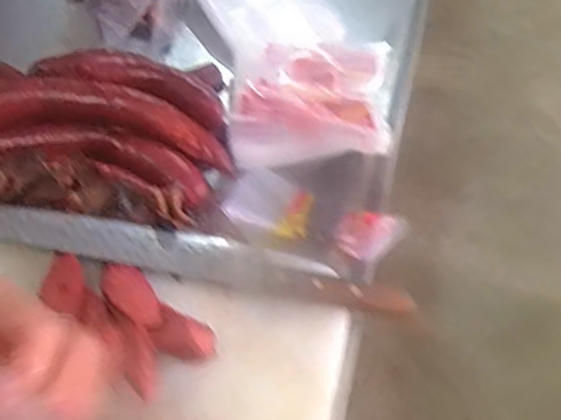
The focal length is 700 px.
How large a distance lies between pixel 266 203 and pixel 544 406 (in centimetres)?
112.3

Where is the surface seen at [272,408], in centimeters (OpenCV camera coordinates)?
(-0.6, 14.8, 52.0)

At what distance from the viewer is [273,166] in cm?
71.3

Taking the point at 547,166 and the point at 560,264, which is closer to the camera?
the point at 560,264

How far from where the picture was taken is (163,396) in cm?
50.3

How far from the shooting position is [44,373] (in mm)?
284

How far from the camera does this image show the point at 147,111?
0.65 metres

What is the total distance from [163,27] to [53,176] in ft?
0.95

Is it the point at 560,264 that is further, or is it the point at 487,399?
the point at 560,264

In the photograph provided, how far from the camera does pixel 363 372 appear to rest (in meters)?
1.43

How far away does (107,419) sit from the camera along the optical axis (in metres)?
0.48

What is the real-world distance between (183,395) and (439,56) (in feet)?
5.82

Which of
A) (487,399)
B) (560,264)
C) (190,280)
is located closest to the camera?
(190,280)

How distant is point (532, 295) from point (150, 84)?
1.30m

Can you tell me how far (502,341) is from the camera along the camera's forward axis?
1607mm

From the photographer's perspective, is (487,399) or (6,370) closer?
(6,370)

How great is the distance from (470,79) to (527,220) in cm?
49.3

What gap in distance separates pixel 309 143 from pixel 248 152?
0.203ft

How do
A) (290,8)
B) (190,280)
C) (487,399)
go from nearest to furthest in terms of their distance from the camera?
1. (190,280)
2. (290,8)
3. (487,399)

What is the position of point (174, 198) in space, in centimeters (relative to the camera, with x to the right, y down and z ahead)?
(-9.6, -1.1, 62.6)

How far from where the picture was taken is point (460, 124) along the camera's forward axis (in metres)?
1.98

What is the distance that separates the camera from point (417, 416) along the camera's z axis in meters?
1.42

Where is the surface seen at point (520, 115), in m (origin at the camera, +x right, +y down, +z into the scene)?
(0.708, -0.281, 2.088)
